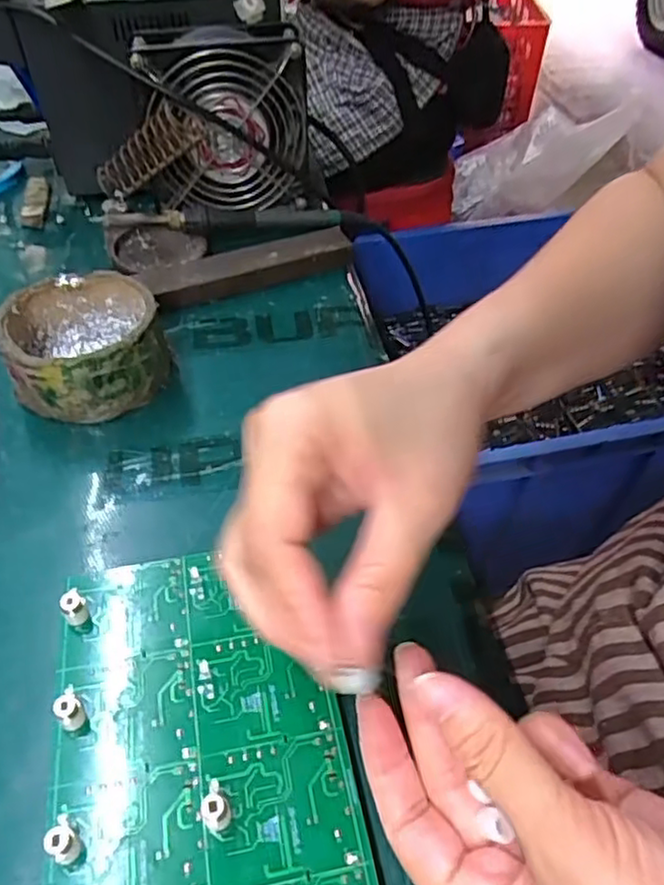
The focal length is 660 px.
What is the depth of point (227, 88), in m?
0.453
